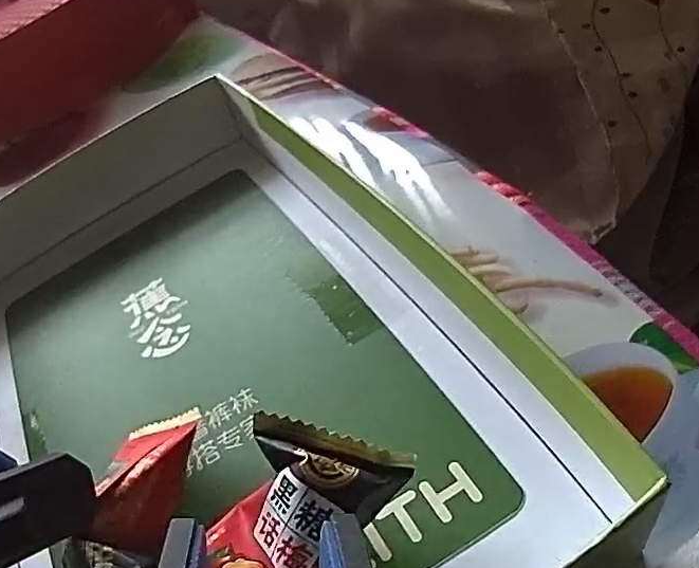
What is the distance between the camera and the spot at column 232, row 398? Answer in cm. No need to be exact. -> The spot at column 232, row 398 sits about 19 cm away.
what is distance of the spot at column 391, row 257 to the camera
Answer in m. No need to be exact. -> That's 0.21 m.
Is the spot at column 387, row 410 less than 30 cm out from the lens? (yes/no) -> yes
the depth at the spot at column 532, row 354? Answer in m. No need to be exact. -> 0.15 m, roughly.
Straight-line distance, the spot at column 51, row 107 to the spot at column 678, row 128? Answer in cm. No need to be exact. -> It's about 51 cm.
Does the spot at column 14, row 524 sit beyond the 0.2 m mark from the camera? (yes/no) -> no
